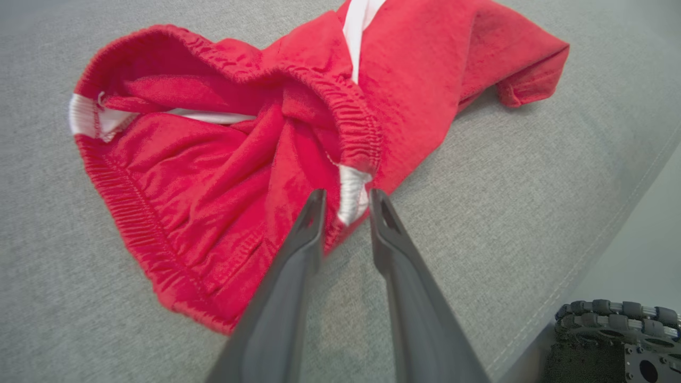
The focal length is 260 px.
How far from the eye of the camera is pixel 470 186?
0.530ft

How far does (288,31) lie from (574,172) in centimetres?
24.6

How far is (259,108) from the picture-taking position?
14.2 centimetres

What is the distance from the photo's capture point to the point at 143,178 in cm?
13.0

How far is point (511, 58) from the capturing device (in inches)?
6.46

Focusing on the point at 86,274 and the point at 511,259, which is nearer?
the point at 86,274

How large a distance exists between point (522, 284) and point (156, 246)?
19.0cm

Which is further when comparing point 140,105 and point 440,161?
point 440,161

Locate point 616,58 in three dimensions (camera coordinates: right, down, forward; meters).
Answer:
(0.303, -0.137, 0.266)

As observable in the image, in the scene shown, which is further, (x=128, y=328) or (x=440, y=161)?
(x=440, y=161)

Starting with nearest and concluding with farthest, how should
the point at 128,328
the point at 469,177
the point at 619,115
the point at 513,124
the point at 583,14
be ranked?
the point at 128,328, the point at 469,177, the point at 513,124, the point at 619,115, the point at 583,14

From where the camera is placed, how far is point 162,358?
104mm

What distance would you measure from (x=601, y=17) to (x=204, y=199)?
49.5 centimetres

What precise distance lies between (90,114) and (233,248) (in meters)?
0.10

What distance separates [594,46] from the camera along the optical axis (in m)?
0.27

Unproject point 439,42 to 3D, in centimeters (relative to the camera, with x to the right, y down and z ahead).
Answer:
(5.5, -7.8, 14.2)

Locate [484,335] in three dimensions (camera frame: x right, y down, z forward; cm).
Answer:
(7.2, 7.8, 12.7)

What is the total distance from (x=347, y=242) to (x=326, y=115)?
0.07 meters

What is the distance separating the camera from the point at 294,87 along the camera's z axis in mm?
125

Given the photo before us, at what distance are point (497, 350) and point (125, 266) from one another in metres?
0.18

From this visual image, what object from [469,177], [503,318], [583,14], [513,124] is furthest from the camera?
[583,14]

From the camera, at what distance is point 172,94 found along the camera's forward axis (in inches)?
5.34

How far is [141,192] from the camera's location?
12.8cm
